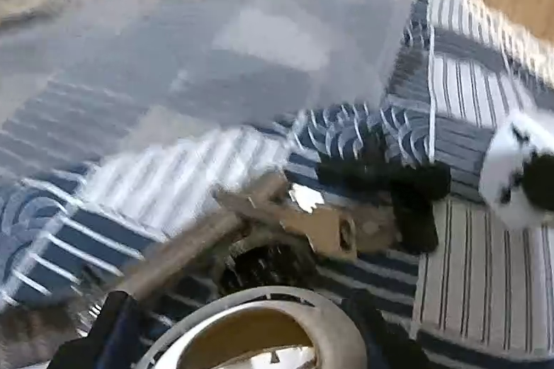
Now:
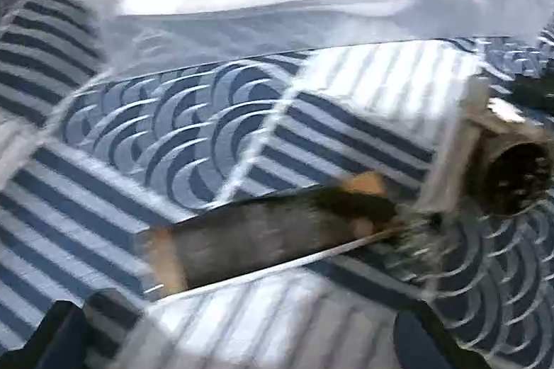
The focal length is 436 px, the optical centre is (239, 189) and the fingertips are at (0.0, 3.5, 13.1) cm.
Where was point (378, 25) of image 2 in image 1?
[178, 124]
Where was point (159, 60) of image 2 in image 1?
out of view
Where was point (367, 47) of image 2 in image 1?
[156, 151]
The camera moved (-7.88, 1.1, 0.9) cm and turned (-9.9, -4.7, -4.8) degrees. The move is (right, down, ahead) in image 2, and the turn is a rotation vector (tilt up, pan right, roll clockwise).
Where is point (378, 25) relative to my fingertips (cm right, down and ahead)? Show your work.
Same point in image 1: (178, 124)
Lens distortion: too large to triangulate
Depth by eye ≈ 18.3 cm
Right of the camera ≈ 6.4 cm
Down from the camera ≈ -7.5 cm
Offset = (right, down, depth) - fingertips = (6.4, -7.5, 18.3) - (0.0, 3.5, 13.1) = (6.4, -11.0, 5.2) cm
Between the fingers? no
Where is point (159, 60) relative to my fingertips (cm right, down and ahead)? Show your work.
Same point in image 1: out of view, so can't triangulate
Depth by eye ≈ 16.5 cm
Right of the camera ≈ -3.2 cm
Down from the camera ≈ -5.1 cm
Offset = (right, down, depth) - fingertips = (-3.2, -5.1, 16.5) - (0.0, 3.5, 13.1) = (-3.2, -8.6, 3.4) cm
Between the fingers? no
